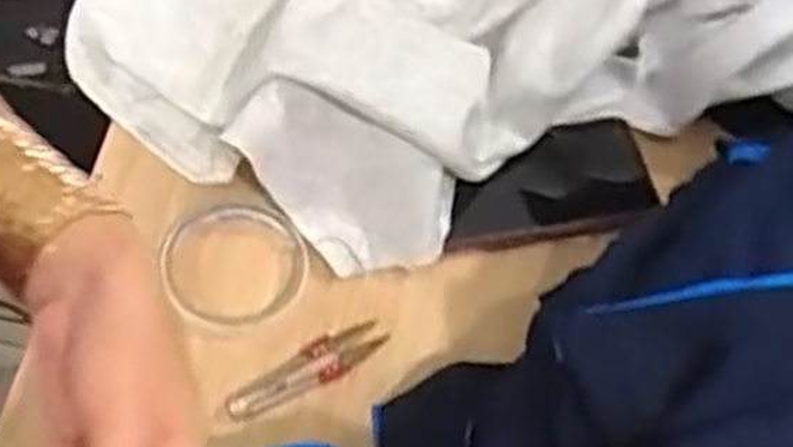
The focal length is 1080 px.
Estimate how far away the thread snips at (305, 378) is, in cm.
62.8
